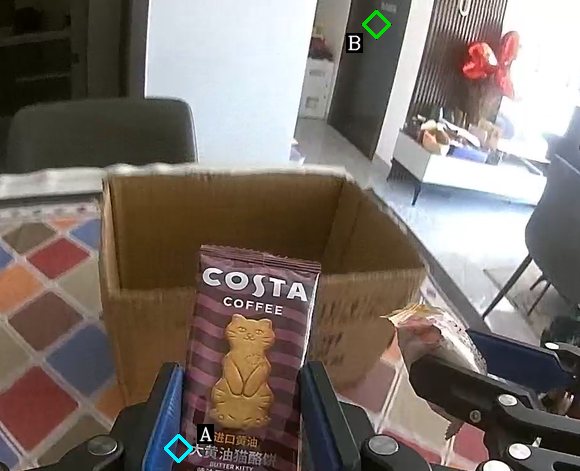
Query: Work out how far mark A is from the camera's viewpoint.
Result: 98 mm
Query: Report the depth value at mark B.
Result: 3011 mm
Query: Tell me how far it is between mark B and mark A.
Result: 3586 mm
